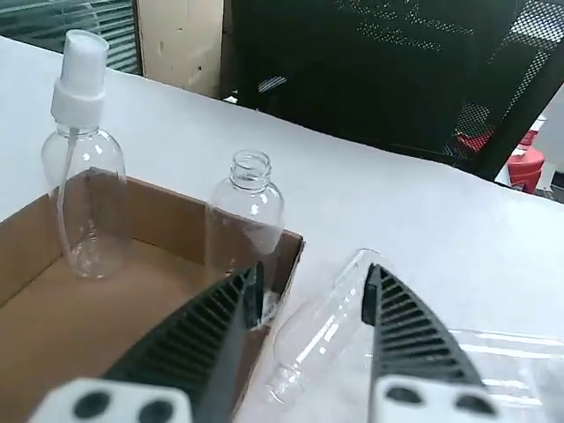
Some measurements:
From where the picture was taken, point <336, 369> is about 24.0 centimetres away.
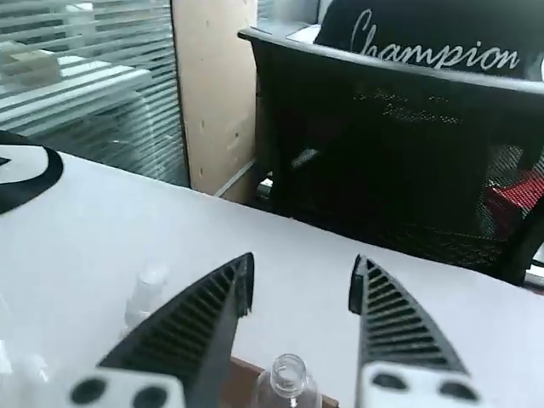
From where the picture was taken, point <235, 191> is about 155.6 centimetres away.
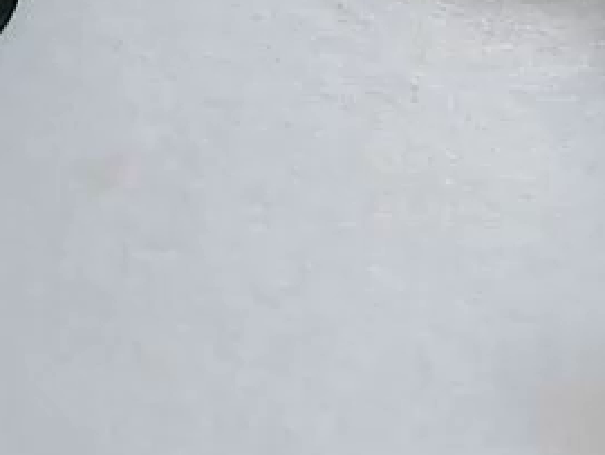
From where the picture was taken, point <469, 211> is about 36.1 centimetres away.
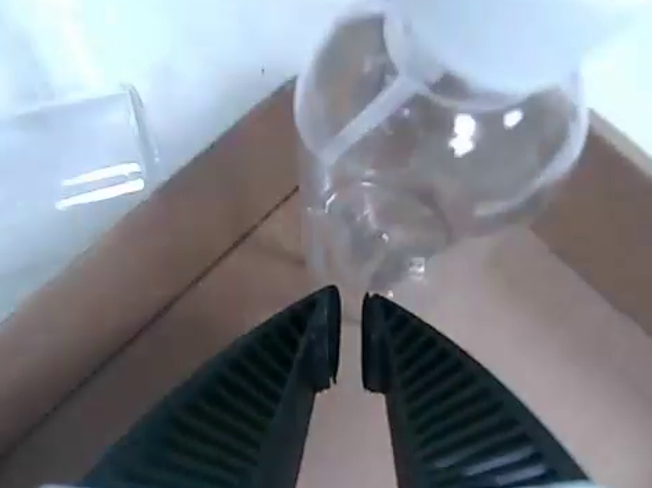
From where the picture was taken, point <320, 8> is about 21.3 centimetres away.
